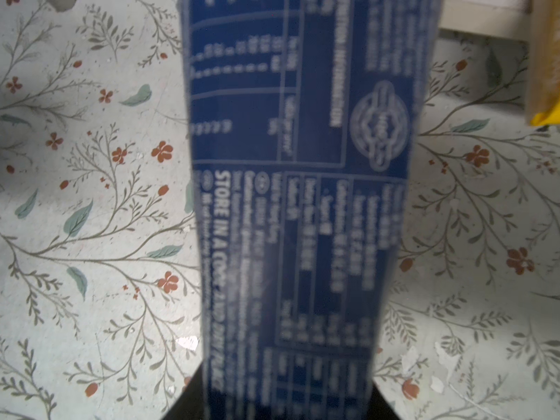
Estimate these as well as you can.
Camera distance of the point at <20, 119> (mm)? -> 201 millimetres
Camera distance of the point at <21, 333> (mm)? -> 186 millimetres
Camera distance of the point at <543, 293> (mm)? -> 166 millimetres
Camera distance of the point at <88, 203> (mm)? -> 191 millimetres
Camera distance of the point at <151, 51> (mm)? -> 199 millimetres
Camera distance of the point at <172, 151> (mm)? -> 191 millimetres
